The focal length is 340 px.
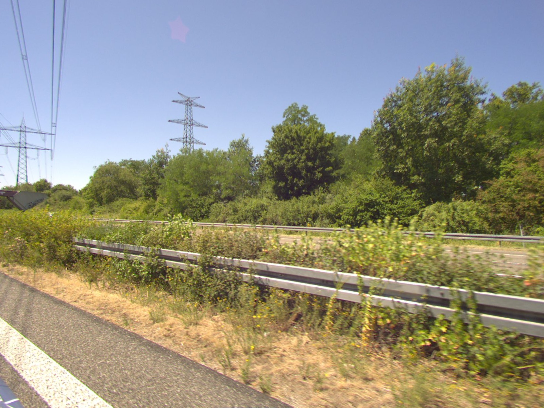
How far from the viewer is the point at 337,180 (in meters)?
33.3

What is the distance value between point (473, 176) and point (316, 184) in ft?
44.9

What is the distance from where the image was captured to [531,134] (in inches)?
1113

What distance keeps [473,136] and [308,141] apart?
14.0 m

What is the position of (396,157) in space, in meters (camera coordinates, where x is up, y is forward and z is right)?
(3.45, 26.34, 9.39)

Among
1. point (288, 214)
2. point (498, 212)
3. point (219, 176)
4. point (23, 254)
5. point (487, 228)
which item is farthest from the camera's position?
point (219, 176)

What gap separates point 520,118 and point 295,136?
62.1 feet

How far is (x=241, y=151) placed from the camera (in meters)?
37.9

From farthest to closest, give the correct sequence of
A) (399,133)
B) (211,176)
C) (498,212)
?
(211,176) > (399,133) > (498,212)

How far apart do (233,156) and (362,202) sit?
64.1 feet

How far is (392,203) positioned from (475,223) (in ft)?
18.1

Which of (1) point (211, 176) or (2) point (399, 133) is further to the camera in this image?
(1) point (211, 176)

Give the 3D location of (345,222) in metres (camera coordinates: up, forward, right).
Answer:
(-1.45, 27.36, 5.80)

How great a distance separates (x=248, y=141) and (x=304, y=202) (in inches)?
623

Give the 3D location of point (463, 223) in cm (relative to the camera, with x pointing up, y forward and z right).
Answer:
(-116, 2196, 1194)

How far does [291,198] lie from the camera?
32.9 m

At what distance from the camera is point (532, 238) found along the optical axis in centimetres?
1765

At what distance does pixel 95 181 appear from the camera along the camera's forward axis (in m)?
62.8

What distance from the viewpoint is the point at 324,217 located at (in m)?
29.2

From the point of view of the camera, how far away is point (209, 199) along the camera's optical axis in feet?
131

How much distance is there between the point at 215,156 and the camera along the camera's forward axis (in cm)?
4056

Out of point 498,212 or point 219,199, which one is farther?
point 219,199

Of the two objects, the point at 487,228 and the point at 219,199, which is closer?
the point at 487,228
